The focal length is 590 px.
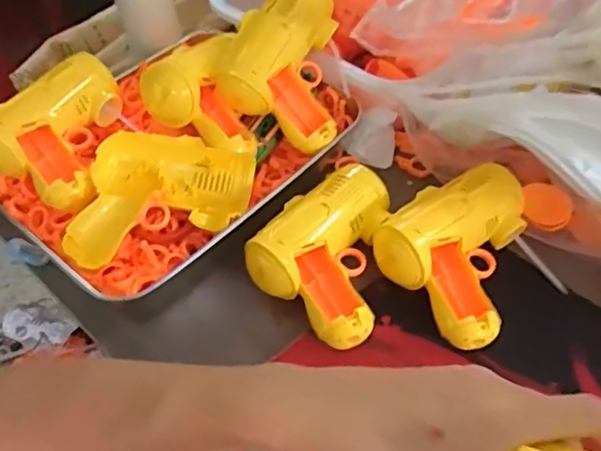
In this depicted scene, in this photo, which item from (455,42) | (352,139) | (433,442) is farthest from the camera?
(352,139)

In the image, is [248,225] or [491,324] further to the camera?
[248,225]

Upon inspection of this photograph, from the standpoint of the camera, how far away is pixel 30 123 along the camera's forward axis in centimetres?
50.4

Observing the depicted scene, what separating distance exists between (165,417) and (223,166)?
0.955ft

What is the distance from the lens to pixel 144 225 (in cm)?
48.5

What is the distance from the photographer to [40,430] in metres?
0.279

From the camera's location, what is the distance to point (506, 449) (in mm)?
228

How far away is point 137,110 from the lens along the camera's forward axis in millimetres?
582

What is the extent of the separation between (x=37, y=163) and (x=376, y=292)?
0.317 meters

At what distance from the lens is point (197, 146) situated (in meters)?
0.516

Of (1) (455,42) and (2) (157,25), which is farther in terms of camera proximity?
(2) (157,25)

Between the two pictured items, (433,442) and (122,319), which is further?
(122,319)

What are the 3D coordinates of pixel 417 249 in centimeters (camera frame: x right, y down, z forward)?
(8.8, 1.8, 44.3)

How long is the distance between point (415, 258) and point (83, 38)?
64.5 cm

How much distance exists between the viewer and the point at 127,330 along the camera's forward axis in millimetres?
474

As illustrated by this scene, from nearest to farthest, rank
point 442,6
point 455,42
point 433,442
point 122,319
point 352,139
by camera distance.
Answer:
point 433,442 → point 442,6 → point 122,319 → point 455,42 → point 352,139

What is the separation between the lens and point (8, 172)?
1.733 feet

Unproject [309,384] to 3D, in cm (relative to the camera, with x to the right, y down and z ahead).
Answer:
(0.4, 6.7, 24.5)

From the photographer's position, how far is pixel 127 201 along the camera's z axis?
0.490 meters

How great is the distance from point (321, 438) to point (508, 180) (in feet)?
1.043

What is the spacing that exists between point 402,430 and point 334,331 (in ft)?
0.634

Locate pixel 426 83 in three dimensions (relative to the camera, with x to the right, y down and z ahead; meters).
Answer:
(0.108, -0.122, 0.505)

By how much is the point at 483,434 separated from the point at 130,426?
0.149 m
